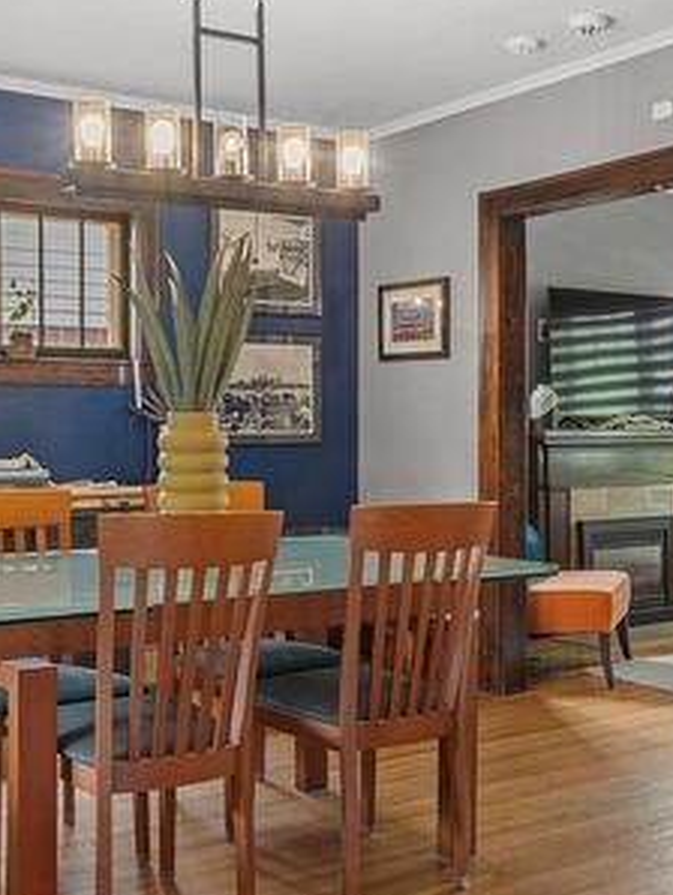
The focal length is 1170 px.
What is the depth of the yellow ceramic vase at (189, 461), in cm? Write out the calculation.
Edge pixels: (193, 412), (193, 511)
True span ≈ 26.8 cm
Span in the image = 511 - 412 = 99 px
Depth = focal length · true span / span in the image = 1170 · 26.8 / 99 = 316.7 cm
